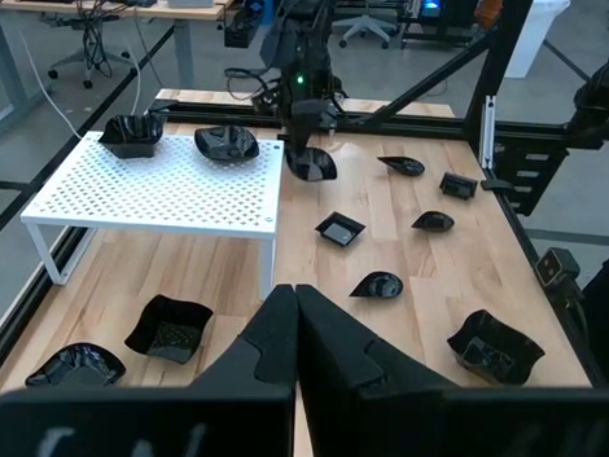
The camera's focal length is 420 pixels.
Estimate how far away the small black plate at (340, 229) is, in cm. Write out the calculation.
Real span ~ 5.6 cm
Opposite edges: (324, 221), (354, 236)
Span in the image = sqrt((354 - 324)**2 + (236 - 221)**2) = 34 px
Distance = focal length * real span / span in the image = 420 * 5.6 / 34 = 69.2 cm
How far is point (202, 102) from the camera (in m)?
1.02
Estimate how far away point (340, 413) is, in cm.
6.7
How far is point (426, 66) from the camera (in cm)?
341.3
